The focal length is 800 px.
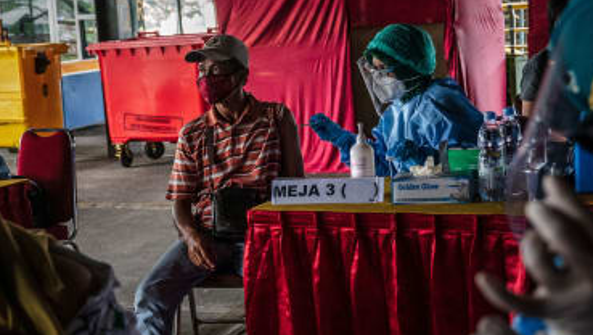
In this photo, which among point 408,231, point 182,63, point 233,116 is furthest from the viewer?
point 182,63

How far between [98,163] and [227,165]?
6770mm

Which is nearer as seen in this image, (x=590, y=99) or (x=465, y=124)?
(x=590, y=99)

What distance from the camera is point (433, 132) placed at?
140 inches

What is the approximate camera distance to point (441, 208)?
8.67 feet

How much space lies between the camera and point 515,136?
329 centimetres

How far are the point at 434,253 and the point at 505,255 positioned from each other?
0.22 meters

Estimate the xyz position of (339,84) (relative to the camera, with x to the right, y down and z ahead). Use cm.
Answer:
(43, -83, 808)

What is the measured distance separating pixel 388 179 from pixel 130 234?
342 centimetres

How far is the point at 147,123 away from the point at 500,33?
13.7 ft

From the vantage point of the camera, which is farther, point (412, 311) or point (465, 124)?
point (465, 124)

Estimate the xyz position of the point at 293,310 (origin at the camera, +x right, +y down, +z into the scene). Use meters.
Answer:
(-0.01, 0.50, 2.79)

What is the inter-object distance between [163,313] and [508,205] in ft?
6.97

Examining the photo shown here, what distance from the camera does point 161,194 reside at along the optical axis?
770 centimetres

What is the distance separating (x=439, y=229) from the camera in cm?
261

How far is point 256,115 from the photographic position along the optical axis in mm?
3338

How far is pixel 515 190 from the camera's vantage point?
4.02 ft

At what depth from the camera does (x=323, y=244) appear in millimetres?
2749

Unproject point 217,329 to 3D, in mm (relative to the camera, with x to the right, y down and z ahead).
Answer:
(-409, 839, 4111)

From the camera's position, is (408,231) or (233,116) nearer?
(408,231)

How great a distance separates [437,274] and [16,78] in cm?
873

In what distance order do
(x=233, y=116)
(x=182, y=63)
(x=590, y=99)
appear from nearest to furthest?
(x=590, y=99) < (x=233, y=116) < (x=182, y=63)

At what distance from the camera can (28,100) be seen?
10316 millimetres
